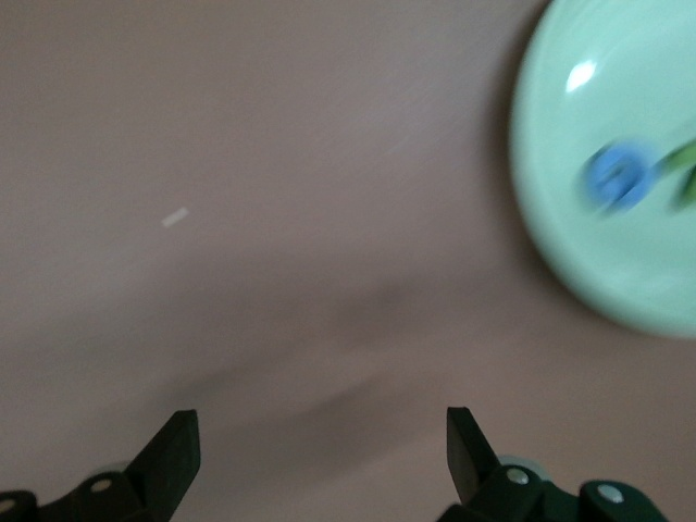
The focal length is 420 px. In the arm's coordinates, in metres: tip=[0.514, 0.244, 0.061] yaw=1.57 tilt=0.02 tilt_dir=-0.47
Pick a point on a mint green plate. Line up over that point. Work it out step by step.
Mint green plate: pixel (607, 76)
Where the gripper would land: (330, 357)
Gap right in the picture: about 0.139 m
Gap up in the picture: about 0.143 m
Picture right, in the arm's axes = (cos(yaw), sin(yaw)) = (cos(1.57), sin(1.57)) = (0.001, 1.000)
Picture up, in the arm's axes = (-sin(yaw), cos(yaw)) = (-1.000, 0.001)
Move = gap right * picture right + gap up * picture up = 0.139 * (0.001, 1.000) + 0.143 * (-1.000, 0.001) = (-0.143, 0.139) m
Target = tip + move = (0.514, 0.244) + (-0.143, 0.139) = (0.371, 0.383) m
Distance to move = sqrt((-0.143)^2 + 0.139^2) = 0.199 m
Already lined up (within 0.02 m)? 0.199 >= 0.02, so no
